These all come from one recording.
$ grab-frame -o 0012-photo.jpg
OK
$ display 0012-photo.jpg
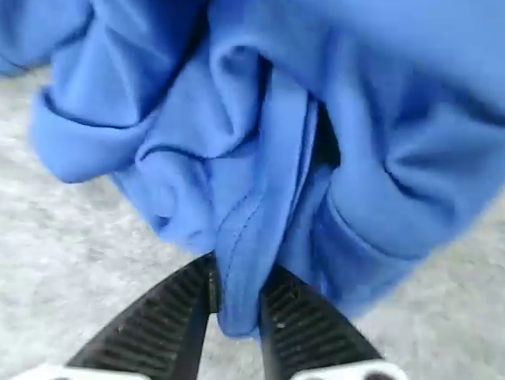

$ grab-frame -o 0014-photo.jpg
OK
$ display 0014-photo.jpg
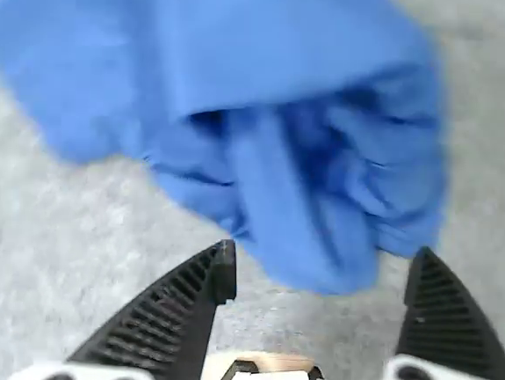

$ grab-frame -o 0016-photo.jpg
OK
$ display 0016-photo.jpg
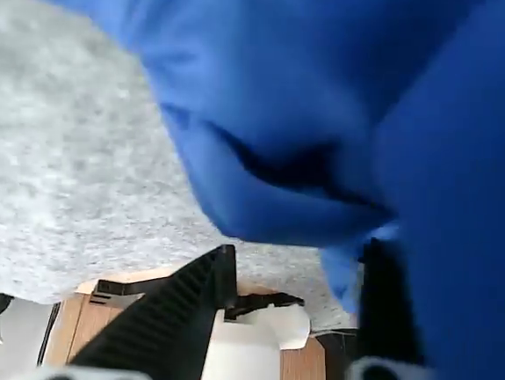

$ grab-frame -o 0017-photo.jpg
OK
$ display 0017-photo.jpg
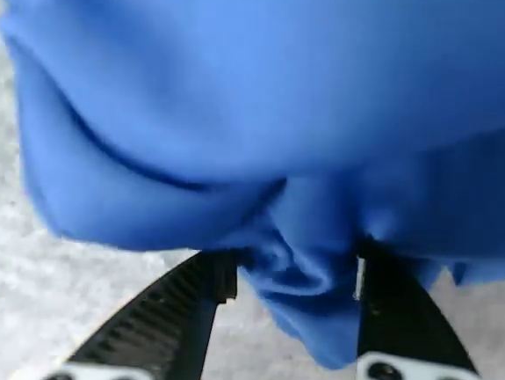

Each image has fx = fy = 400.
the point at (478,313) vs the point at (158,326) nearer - The point at (158,326)
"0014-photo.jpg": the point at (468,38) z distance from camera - 23.8 cm
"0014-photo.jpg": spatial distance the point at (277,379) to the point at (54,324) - 15.7 cm
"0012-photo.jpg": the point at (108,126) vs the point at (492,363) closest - The point at (108,126)
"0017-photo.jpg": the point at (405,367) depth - 7.4 cm
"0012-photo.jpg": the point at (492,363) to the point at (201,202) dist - 14.9 cm
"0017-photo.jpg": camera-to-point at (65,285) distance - 15.2 cm
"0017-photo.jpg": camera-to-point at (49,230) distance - 13.1 cm
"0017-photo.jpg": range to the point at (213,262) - 11.7 cm
